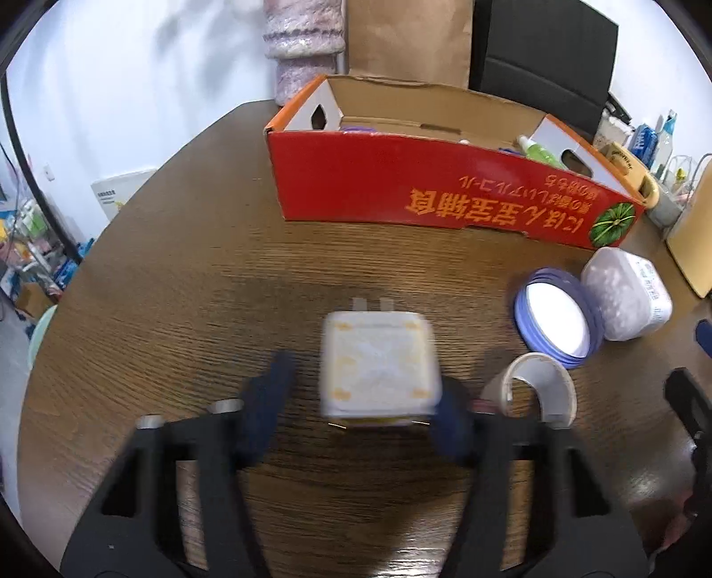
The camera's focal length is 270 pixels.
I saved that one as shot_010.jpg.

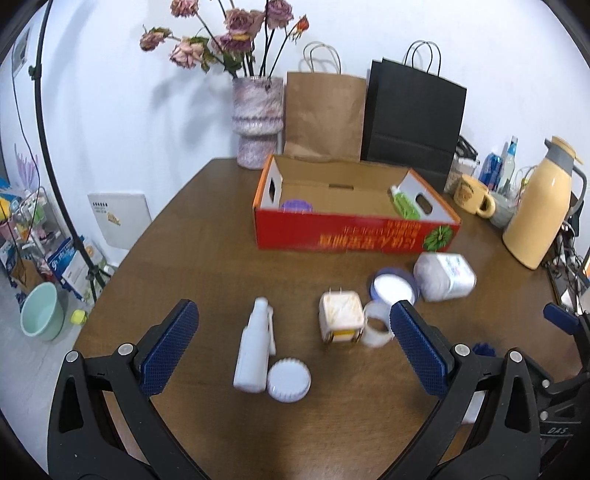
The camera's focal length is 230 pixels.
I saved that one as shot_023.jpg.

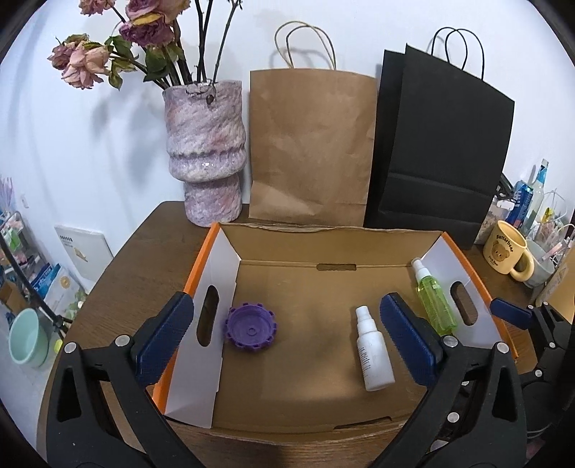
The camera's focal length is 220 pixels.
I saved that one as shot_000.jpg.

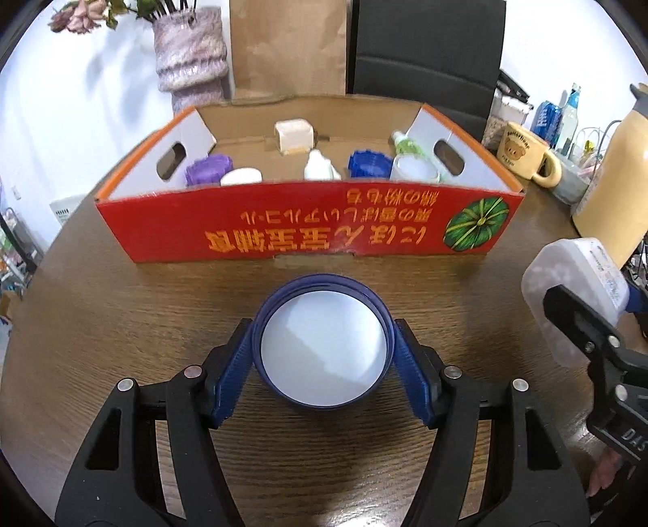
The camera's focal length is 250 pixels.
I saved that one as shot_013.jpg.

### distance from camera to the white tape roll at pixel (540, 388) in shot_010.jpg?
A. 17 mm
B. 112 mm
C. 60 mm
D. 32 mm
B

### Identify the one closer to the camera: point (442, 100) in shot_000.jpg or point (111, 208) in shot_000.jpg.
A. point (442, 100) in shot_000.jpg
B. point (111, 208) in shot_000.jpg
A

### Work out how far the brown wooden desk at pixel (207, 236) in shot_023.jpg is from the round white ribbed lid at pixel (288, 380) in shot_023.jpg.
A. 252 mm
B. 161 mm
A

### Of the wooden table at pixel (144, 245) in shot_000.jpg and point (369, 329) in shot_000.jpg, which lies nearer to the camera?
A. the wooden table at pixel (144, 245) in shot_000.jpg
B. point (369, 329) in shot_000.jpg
B

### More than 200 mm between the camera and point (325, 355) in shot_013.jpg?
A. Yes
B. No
B

